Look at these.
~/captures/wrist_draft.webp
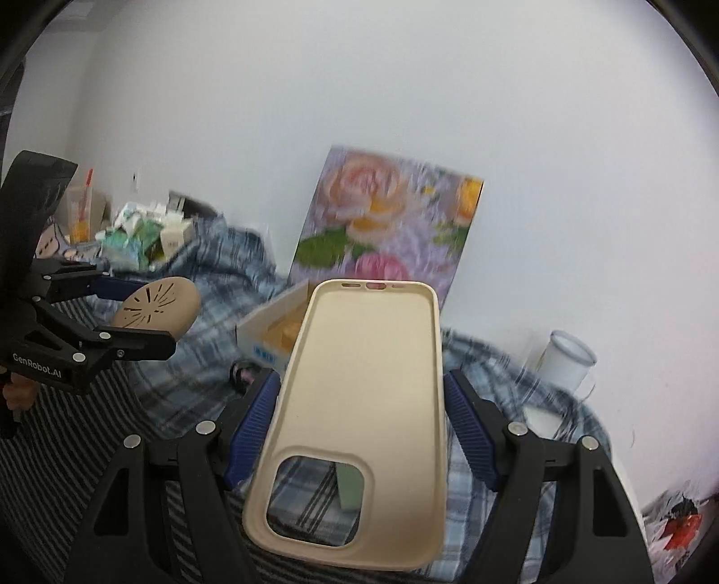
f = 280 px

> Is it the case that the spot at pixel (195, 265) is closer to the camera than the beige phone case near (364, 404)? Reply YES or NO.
NO.
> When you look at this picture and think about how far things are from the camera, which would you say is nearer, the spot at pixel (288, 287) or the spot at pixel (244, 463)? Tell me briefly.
Pretty sure it's the spot at pixel (244, 463).
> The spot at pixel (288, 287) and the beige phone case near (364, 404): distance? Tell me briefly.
Close to 40.1 centimeters.
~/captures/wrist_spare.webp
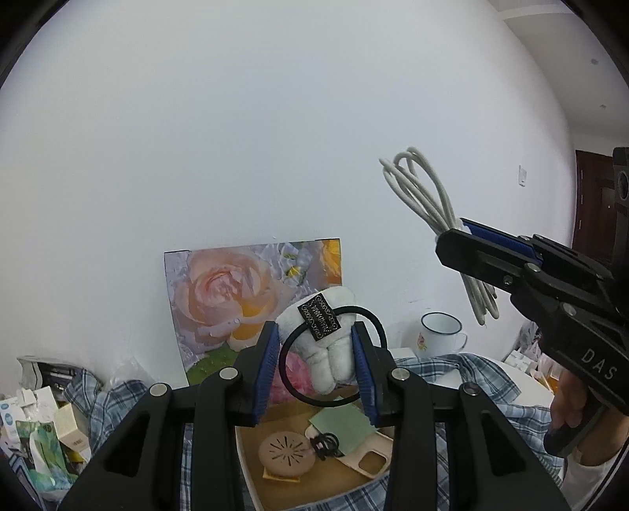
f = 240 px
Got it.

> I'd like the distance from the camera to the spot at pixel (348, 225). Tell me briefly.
45.3 centimeters from the camera.
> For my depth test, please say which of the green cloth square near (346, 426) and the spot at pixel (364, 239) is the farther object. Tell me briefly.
My answer is the spot at pixel (364, 239).
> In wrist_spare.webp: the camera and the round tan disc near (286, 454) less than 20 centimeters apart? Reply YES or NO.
NO.
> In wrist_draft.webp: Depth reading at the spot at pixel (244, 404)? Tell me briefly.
It's about 8.6 centimeters away.
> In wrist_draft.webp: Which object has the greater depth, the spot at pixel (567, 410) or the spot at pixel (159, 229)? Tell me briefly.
The spot at pixel (159, 229).
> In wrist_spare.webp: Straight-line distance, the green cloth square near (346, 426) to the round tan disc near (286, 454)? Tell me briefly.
It comes to 10.5 centimeters.
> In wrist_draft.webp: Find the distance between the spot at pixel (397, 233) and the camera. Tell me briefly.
46.5 centimeters.
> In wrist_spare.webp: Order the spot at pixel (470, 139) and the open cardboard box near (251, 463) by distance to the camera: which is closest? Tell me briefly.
The open cardboard box near (251, 463) is closer to the camera.
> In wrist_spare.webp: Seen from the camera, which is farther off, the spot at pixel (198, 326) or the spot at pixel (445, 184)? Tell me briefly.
Farther: the spot at pixel (445, 184)
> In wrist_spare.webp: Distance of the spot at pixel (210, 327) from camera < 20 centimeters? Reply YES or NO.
NO.
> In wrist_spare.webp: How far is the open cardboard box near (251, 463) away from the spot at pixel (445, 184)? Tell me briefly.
Approximately 72.0 centimeters.
